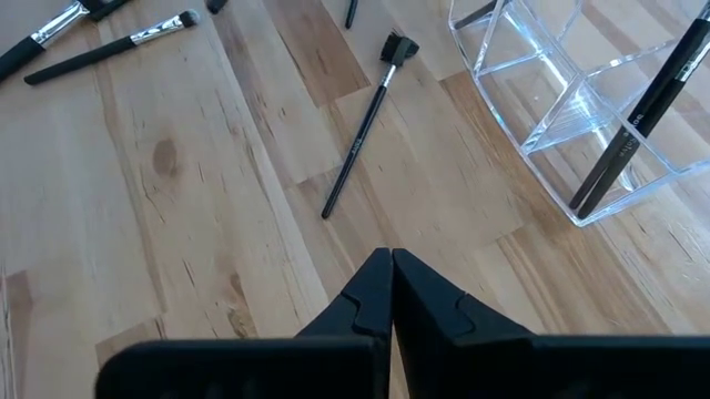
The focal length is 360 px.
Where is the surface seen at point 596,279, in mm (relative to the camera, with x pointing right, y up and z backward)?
(137, -47, -207)

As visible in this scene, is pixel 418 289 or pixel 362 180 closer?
pixel 418 289

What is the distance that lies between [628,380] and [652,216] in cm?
24.0

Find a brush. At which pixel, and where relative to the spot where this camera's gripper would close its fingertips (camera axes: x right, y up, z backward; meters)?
[361,132], offset (-0.010, 0.065, -0.136)

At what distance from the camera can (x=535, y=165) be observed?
0.234 meters

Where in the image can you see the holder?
[577,100]

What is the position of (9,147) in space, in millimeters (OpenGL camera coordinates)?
(-251, 37, -254)

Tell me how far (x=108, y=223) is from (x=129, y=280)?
1.72 inches

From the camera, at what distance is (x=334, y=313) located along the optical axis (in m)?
0.066

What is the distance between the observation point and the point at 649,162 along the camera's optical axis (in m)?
0.232

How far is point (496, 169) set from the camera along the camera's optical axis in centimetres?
23.5

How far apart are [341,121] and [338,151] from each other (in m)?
0.024

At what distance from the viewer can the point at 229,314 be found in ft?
0.681

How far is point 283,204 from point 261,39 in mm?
143

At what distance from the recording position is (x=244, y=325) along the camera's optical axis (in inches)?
8.06

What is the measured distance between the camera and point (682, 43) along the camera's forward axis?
170 millimetres

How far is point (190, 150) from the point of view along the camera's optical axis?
0.814 ft

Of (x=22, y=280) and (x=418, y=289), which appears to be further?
(x=22, y=280)

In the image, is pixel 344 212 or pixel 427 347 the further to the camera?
pixel 344 212
